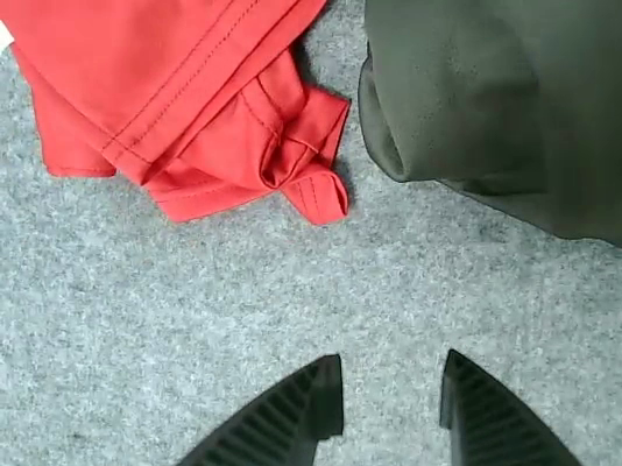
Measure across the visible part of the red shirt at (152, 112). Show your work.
Actual size ≈ 12.4 cm
Endpoints: (35, 112), (346, 112)
Size in the image = 346 − 35 = 311 px
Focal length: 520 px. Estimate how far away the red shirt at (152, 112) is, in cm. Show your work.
Depth = focal length × actual size ÷ size in the image = 520 × 12.4 ÷ 311 = 20.7 cm
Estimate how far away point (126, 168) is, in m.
0.20
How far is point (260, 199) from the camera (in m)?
0.24
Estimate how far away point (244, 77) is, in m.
0.21
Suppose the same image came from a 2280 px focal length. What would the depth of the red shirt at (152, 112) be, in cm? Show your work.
Depth = focal length × actual size ÷ size in the image = 2280 × 12.4 ÷ 311 = 90.9 cm
